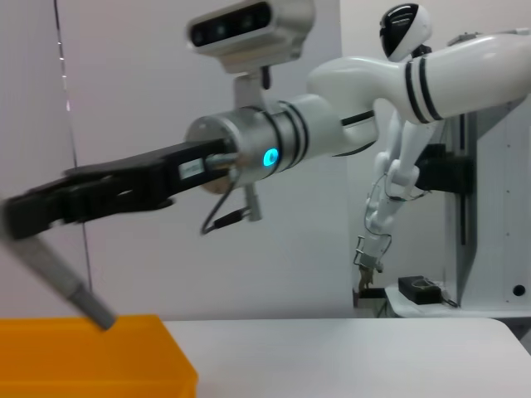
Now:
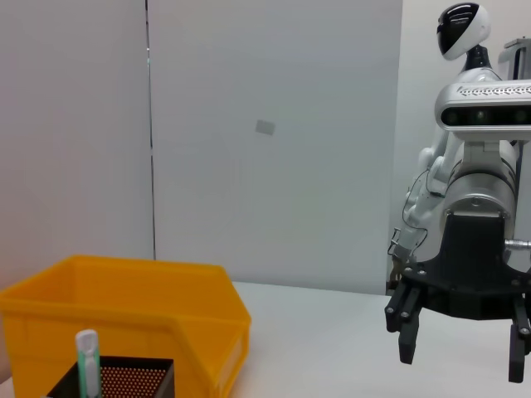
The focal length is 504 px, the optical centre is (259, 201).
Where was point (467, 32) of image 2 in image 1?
[409, 33]
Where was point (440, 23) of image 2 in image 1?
[382, 26]
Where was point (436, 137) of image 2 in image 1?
[390, 140]
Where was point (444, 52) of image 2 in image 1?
[388, 55]
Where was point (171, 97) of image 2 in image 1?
[93, 119]
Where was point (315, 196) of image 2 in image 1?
[267, 216]
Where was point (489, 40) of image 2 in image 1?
[432, 39]
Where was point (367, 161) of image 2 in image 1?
[320, 172]
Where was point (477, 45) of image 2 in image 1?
[421, 45]
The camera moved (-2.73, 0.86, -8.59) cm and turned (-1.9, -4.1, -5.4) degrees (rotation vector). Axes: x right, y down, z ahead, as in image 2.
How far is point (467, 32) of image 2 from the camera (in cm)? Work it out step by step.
Same point in image 1: (409, 33)
Lens distortion: small
Without the rotation = (409, 33) rotated by (1.9, 4.1, 5.4) degrees = (468, 27)
Disparity in y = 27 − 32 = -5 px, too small to triangulate
Estimated depth ≈ 190.9 cm
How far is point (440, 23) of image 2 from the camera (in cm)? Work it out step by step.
Same point in image 1: (382, 26)
Lens distortion: small
Without the rotation = (382, 26) rotated by (1.9, 4.1, 5.4) degrees = (440, 18)
Disparity in y = 18 − 23 = -5 px, too small to triangulate
Estimated depth ≈ 195.2 cm
